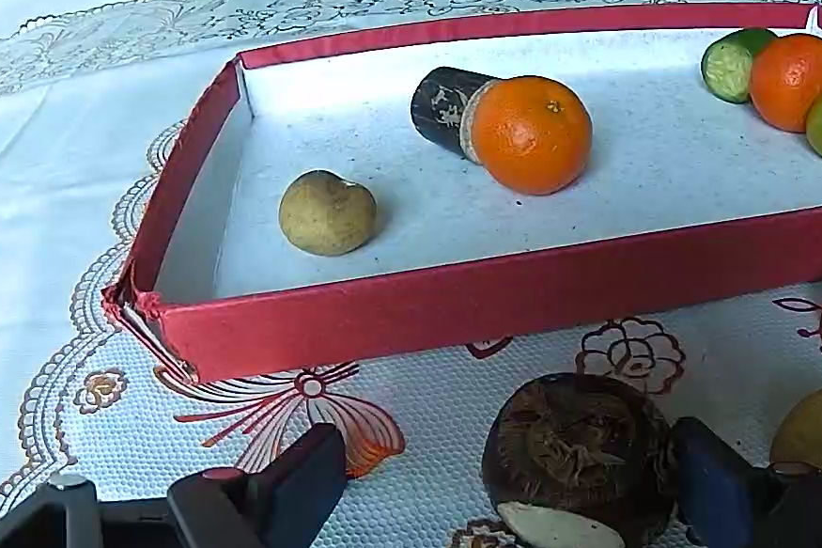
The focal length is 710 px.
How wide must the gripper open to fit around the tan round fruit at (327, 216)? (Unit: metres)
~0.032 m.

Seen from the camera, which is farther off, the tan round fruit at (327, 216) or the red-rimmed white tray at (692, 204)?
The red-rimmed white tray.

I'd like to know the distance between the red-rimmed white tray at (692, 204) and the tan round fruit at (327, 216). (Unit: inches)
~5.0 in.

